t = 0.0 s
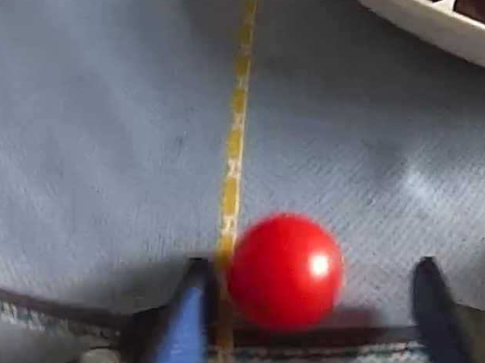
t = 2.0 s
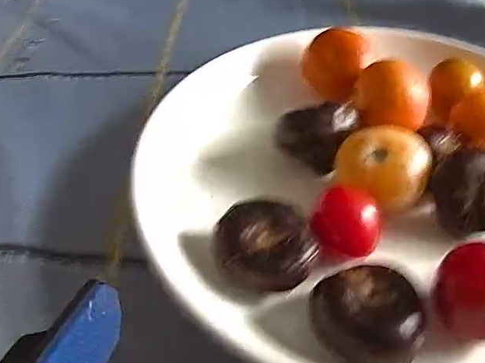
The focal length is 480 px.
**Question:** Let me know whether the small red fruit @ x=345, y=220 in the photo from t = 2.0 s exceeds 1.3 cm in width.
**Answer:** yes

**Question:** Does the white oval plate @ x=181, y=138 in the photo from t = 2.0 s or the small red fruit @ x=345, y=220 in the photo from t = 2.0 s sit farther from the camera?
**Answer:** the white oval plate

